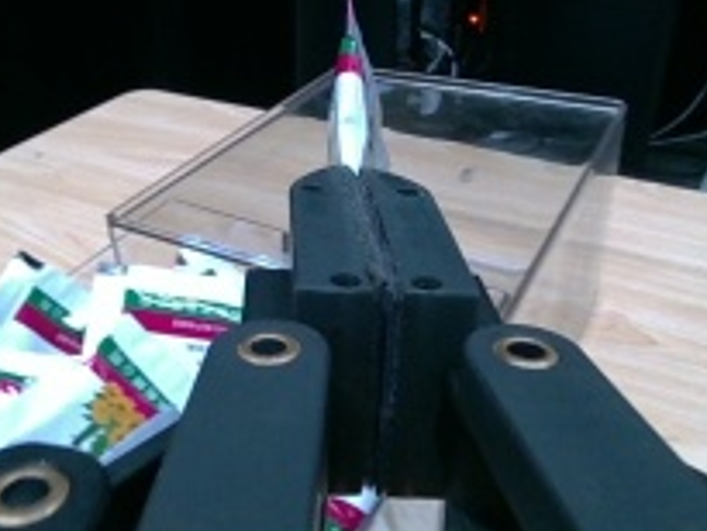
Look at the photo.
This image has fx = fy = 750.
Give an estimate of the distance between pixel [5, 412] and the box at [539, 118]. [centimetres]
26.8 centimetres
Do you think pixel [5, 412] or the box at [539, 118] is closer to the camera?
pixel [5, 412]
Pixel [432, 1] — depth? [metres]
1.831 metres
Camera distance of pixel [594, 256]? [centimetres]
37.0 centimetres
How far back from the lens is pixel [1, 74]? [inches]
43.5 inches
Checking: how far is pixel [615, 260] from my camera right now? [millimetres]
445 millimetres
